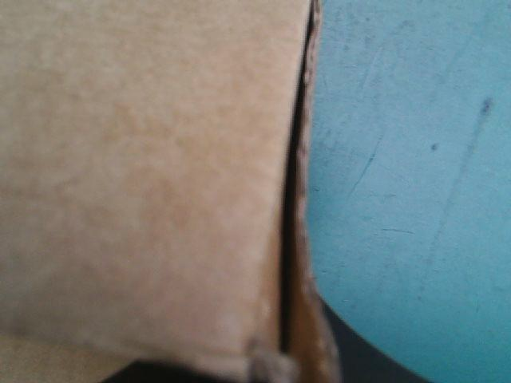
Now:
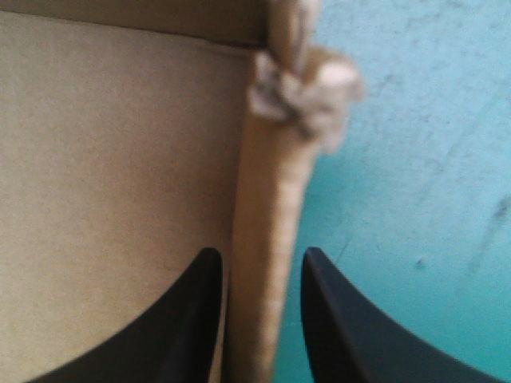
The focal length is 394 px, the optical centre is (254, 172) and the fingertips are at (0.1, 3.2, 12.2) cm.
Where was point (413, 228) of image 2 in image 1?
[427, 122]
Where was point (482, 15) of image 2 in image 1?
out of view
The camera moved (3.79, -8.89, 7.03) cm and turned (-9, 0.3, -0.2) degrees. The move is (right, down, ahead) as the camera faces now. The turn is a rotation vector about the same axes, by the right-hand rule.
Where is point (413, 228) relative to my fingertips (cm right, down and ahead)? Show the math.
Match in image 1: (427, 122)
Lens distortion: small
Corrected for the turn = (427, 122) rotated by (9, -0.3, 0.2) degrees = (430, 58)
Disparity in y = 58 - 228 = -170 px
Pixels from centre = 58 - 172 = -114 px
Depth = (focal length * move down - pixels from centre * move ahead) / disparity = (394 * (-8.89) - (-114) * 7.03) / (-170) = (-3502.66 - (-801.42)) / (-170) = -2701.24 / (-170) = 15.9 cm
Right of the camera = (x - centre x) * depth / focal length = (413 - 254) * 15.9 / 394 = 6.4 cm
Down from the camera = (y - centre y) * depth / focal length = (228 - 172) * 15.9 / 394 = 2.3 cm
Offset = (right, down, depth) - fingertips = (6.4, 2.3, 15.9) - (0.1, 3.2, 12.2) = (6.3, -0.9, 3.7) cm
Between the fingers? no
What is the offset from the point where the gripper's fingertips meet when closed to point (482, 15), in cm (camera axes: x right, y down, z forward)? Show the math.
Match in image 1: out of view, so can't triangulate
Depth: about 13.6 cm
Right of the camera = (x - centre x) * depth / focal length = (482 - 254) * 13.6 / 394 = 7.9 cm
Down from the camera = (y - centre y) * depth / focal length = (15 - 172) * 13.6 / 394 = -5.4 cm
Offset = (right, down, depth) - fingertips = (7.9, -5.4, 13.6) - (0.1, 3.2, 12.2) = (7.8, -8.6, 1.4) cm
Between the fingers? no
